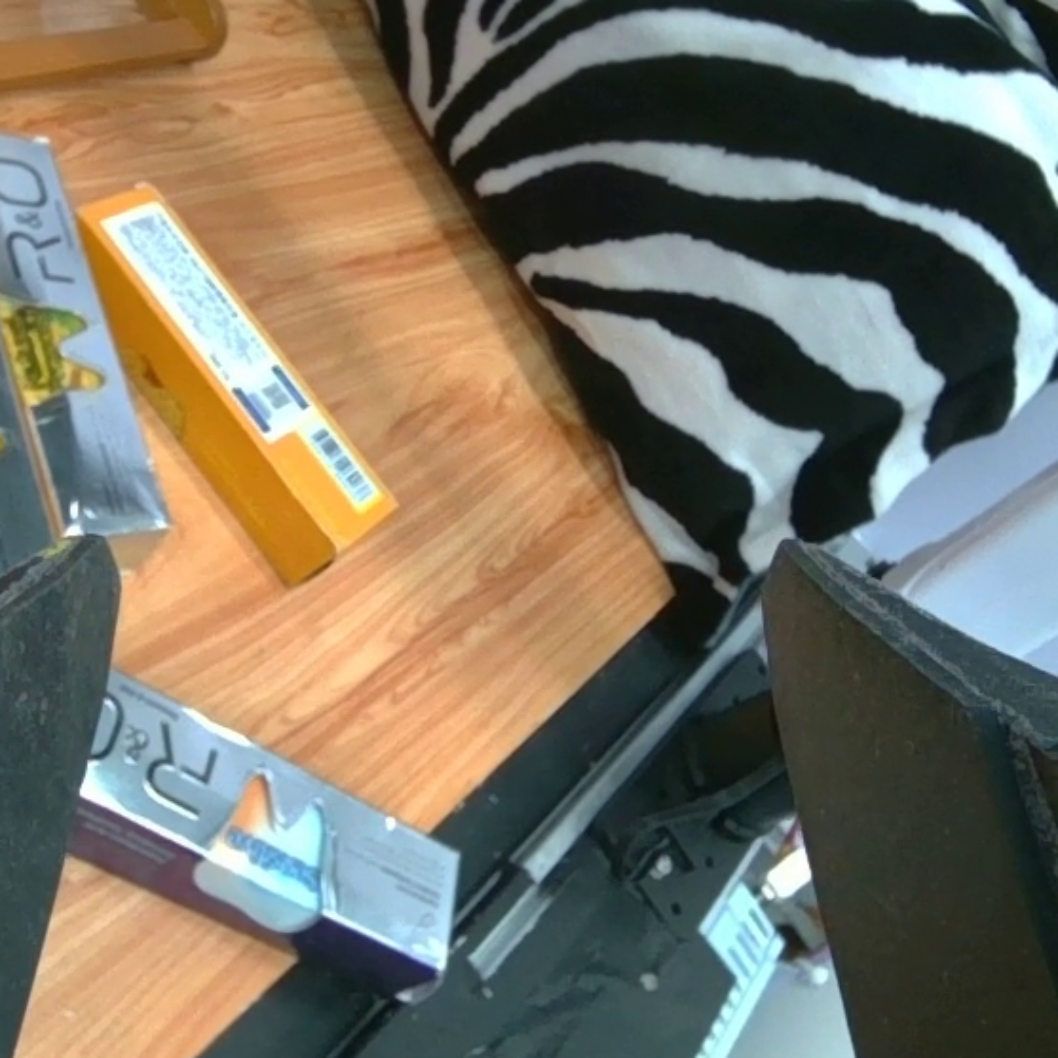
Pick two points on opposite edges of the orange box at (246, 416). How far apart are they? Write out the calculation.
Physical size: about 18.3 cm
Opposite edges: (87, 205), (345, 548)
Apparent size = sqrt((345 - 87)^2 + (548 - 205)^2) = 429 px
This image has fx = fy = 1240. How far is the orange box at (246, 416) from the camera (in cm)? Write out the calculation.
Distance = focal length * physical size / apparent size = 1240 * 18.3 / 429 = 52.9 cm
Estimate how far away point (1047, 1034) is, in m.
0.080
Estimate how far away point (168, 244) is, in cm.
54.4
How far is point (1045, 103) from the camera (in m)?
0.669
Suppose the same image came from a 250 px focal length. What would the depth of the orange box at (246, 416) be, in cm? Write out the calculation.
Distance = focal length * physical size / apparent size = 250 * 18.3 / 429 = 10.7 cm
